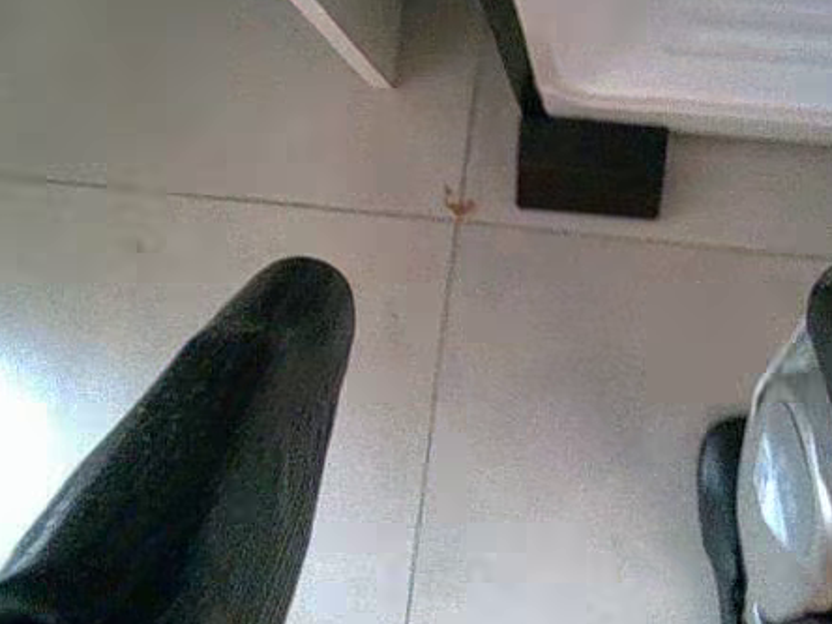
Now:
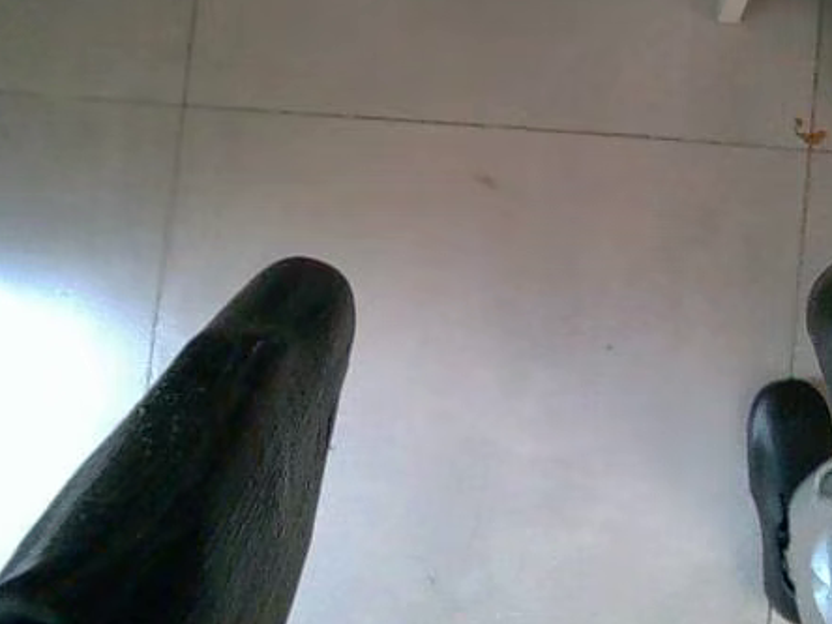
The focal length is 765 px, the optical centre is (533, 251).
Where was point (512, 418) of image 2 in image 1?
hidden
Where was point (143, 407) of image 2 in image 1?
on the gripper
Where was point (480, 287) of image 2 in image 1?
[122, 357]
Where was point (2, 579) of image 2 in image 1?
on the gripper
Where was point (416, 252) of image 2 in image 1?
[63, 318]
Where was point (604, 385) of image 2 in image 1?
hidden
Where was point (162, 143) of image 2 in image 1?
out of view
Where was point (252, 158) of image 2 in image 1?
out of view
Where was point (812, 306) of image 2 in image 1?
on the gripper
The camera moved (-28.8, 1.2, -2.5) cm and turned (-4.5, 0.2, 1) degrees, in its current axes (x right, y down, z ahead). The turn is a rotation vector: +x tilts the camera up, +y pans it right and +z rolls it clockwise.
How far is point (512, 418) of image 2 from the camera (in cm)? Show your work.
In image 1: hidden, so can't triangulate
Estimated depth ≈ 63.1 cm
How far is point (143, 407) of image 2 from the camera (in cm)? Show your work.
In image 1: it moves with the camera, so can't triangulate
Estimated depth ≈ 6.7 cm
